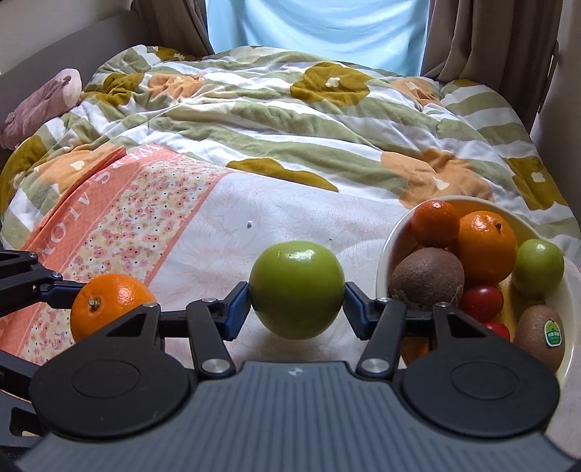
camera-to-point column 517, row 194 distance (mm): 503
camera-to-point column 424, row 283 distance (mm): 147
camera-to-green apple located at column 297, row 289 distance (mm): 123
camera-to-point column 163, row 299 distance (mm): 189
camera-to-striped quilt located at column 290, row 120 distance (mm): 681
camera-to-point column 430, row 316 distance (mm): 88
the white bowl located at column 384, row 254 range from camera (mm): 175
